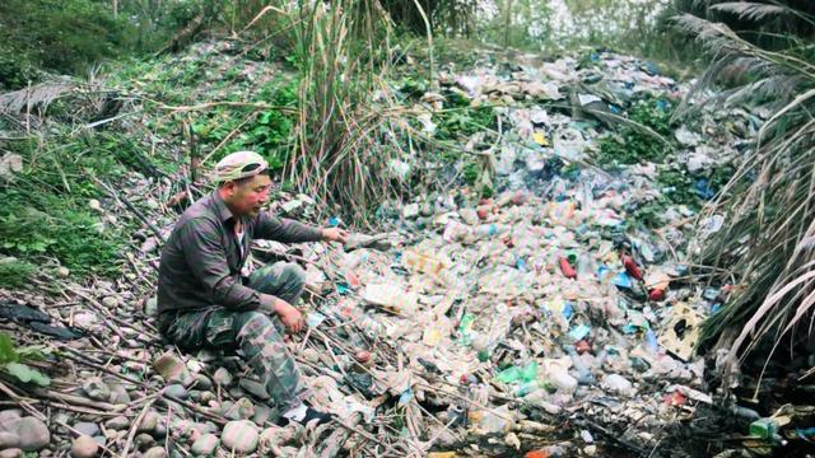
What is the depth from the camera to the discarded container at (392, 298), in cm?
409.0
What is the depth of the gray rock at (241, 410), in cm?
281.9
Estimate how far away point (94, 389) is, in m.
2.559
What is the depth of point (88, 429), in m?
2.424
